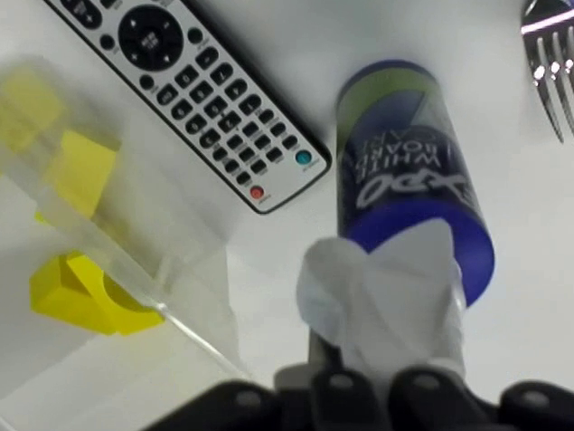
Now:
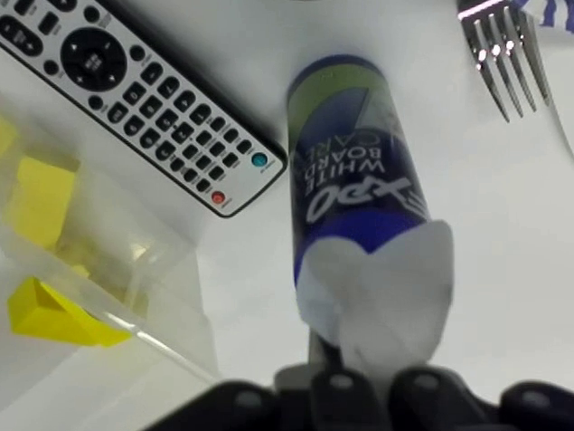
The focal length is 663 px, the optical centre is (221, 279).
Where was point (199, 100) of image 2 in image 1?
[250, 89]
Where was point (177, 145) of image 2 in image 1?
[223, 134]
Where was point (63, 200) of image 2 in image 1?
[103, 177]
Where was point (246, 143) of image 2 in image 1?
[292, 139]
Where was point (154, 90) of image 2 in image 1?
[206, 76]
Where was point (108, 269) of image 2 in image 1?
[138, 253]
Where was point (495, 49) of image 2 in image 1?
[554, 66]
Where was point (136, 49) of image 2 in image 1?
[194, 31]
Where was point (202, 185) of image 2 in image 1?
[243, 177]
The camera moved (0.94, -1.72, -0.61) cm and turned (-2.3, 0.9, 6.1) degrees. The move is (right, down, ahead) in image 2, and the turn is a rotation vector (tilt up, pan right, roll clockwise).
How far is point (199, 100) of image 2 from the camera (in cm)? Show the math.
Match in image 1: (250, 89)
Lens distortion: small
Without the rotation = (250, 89) rotated by (2.3, -0.9, -6.1) degrees = (218, 58)
Shift in y = 58 − 100 = -42 px
Pixels from centre = 58 − 279 = -221 px
Depth = (focal length × move down − pixels from centre × move ahead) / shift = (663 × (-1.72) − (-221) × (-0.61)) / (-42) = (-1140.36 − 134.81) / (-42) = -1275.17 / (-42) = 30.4 cm
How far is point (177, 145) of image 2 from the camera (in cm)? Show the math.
Match in image 1: (223, 134)
Lens distortion: small
Without the rotation = (223, 134) rotated by (2.3, -0.9, -6.1) degrees = (196, 107)
Shift in y = 107 − 145 = -38 px
Pixels from centre = 107 − 279 = -172 px
Depth = (focal length × move down − pixels from centre × move ahead) / shift = (663 × (-1.72) − (-172) × (-0.61)) / (-38) = (-1140.36 − 104.92) / (-38) = -1245.28 / (-38) = 32.8 cm
